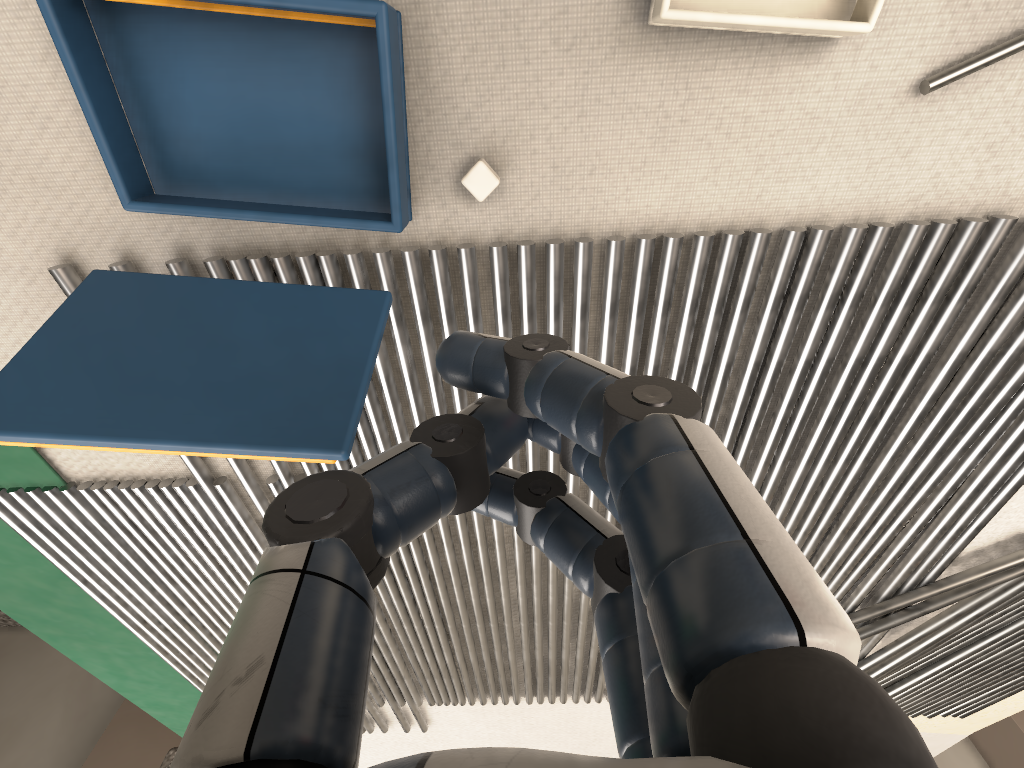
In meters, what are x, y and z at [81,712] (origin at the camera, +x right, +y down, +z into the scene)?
(-1.886, 1.439, 1.851)

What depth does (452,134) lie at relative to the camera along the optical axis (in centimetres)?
31.1

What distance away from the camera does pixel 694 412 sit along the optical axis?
0.073 meters

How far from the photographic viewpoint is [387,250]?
0.350m

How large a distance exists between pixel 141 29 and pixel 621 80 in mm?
318

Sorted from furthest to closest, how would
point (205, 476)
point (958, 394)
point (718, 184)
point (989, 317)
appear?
point (205, 476), point (958, 394), point (989, 317), point (718, 184)

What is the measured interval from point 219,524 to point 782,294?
68.9 cm

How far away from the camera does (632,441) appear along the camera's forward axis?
0.227 ft

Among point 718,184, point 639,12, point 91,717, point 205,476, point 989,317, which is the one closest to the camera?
point 639,12

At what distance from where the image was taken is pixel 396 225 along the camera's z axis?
309 millimetres

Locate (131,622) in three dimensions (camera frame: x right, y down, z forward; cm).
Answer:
(-62.9, 39.4, 69.9)

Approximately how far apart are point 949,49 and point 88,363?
0.576 metres

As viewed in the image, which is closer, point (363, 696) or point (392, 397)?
point (363, 696)

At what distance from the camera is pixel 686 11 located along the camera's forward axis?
24.9 centimetres

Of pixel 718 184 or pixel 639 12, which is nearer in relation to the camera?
pixel 639 12

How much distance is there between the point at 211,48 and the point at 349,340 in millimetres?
219

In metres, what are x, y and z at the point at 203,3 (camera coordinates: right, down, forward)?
(-0.182, -0.224, 0.249)

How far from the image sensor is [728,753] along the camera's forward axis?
3.5 cm

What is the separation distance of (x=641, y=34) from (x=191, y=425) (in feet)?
1.191

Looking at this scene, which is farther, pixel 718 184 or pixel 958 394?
pixel 958 394

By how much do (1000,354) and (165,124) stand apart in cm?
74.5

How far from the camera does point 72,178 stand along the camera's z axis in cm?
32.8

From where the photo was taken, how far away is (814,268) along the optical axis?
352 millimetres
